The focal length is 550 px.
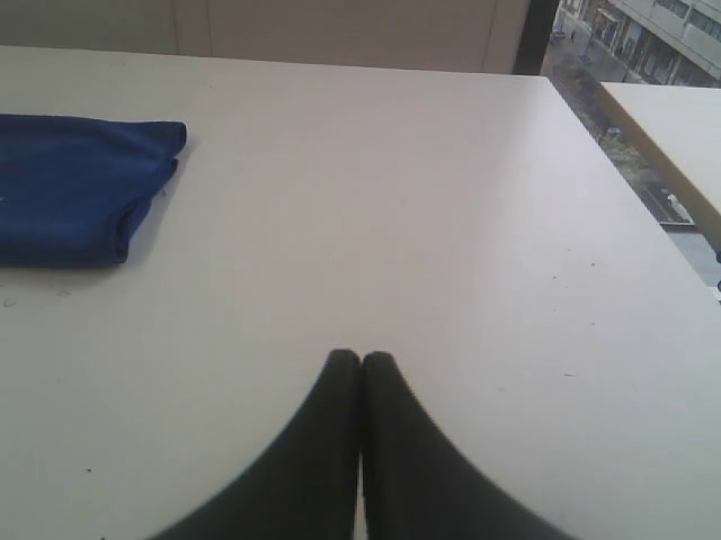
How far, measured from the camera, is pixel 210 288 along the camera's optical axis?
0.359m

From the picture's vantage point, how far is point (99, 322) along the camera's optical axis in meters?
0.331

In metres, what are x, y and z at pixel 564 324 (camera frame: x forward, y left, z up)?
(0.345, -0.127, -0.049)

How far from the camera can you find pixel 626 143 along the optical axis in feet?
2.130

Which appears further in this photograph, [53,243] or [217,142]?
[217,142]

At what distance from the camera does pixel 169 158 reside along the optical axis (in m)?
0.467

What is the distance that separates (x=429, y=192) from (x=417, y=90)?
223mm

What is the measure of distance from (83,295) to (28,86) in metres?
0.355

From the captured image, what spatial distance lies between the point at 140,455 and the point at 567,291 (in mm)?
272

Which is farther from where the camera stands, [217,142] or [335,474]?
[217,142]

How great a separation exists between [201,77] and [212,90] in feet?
0.141

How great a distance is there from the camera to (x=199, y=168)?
1.564 ft

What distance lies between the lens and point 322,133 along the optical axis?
0.539 m

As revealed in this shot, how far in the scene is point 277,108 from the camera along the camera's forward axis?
57.9cm

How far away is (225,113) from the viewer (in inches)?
22.24

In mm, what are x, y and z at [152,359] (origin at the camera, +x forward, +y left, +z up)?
(310, 115, -64)

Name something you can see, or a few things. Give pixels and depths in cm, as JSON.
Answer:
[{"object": "towel", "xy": [74, 186], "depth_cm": 41.8}]

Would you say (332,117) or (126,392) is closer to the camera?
(126,392)
